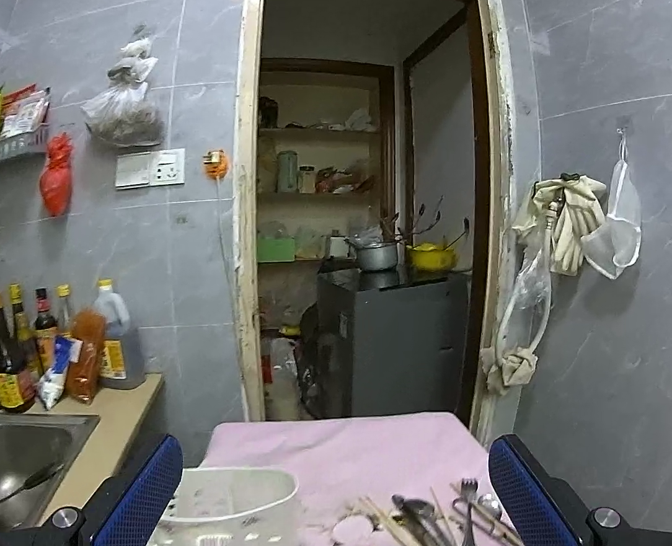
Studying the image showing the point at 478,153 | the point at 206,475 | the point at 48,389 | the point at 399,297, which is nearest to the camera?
the point at 206,475

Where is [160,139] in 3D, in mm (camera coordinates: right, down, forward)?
(-406, -328, 796)

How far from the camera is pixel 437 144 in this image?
1.71m

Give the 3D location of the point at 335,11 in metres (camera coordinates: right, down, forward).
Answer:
(-0.006, -1.589, 1.903)

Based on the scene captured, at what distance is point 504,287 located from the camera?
104.0 centimetres

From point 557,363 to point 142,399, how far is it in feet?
3.52

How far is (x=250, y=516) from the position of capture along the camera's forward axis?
0.28 metres

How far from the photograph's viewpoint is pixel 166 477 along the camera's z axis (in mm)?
89

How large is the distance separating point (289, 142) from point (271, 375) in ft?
4.39

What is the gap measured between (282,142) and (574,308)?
1820mm

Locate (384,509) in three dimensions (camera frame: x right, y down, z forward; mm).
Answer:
(66, 311, 434)

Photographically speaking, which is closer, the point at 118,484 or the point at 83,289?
the point at 118,484

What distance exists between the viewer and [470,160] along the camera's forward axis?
1441 millimetres

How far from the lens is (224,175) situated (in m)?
0.85

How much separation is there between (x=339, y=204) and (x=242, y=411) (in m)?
1.58

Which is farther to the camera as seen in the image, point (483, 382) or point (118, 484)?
point (483, 382)

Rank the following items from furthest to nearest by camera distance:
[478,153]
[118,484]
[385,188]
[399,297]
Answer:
[385,188] → [399,297] → [478,153] → [118,484]

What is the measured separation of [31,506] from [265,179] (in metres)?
1.97

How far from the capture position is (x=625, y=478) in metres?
0.62

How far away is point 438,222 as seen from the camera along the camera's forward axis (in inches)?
69.21

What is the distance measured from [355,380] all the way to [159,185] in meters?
0.95

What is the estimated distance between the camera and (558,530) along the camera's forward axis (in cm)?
5.9

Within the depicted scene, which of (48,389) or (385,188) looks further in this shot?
(385,188)
